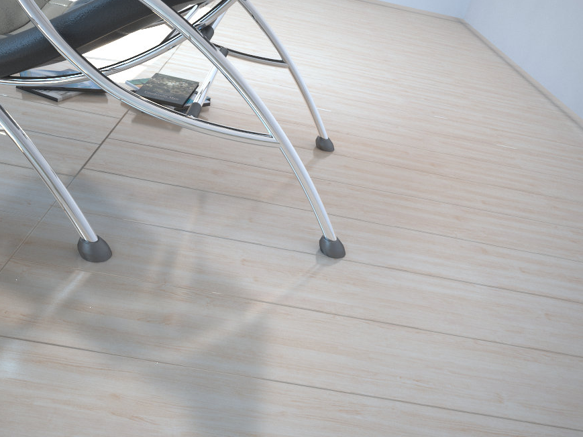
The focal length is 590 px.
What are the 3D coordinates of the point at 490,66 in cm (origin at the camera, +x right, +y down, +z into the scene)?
(147, -112, 439)

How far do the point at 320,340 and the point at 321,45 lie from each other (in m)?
2.90

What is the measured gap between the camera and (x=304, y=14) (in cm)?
470

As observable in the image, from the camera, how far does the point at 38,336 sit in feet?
3.87

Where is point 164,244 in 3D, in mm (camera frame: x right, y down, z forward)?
(-329, 68, 1539)

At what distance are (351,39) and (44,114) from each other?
266 cm

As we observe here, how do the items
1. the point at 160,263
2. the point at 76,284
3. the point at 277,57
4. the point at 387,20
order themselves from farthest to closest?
the point at 387,20, the point at 277,57, the point at 160,263, the point at 76,284

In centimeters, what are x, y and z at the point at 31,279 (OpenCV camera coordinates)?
(-58, 14, 132)

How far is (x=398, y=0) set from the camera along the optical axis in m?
5.94

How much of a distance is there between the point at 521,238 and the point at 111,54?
6.61 feet

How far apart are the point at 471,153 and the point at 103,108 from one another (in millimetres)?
1561

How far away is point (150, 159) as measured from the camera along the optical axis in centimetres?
195

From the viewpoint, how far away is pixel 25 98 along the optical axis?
7.12 ft

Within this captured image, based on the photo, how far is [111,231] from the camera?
154 cm

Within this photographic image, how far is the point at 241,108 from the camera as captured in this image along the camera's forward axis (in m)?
2.54

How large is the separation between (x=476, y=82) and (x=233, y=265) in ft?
9.41

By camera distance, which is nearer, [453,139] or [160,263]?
[160,263]

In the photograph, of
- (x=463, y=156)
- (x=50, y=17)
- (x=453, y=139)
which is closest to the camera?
(x=50, y=17)

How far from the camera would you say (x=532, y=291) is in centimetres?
171

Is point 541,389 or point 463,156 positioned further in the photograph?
point 463,156

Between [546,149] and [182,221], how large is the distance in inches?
79.4

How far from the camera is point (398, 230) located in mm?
1864

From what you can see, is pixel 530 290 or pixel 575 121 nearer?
pixel 530 290
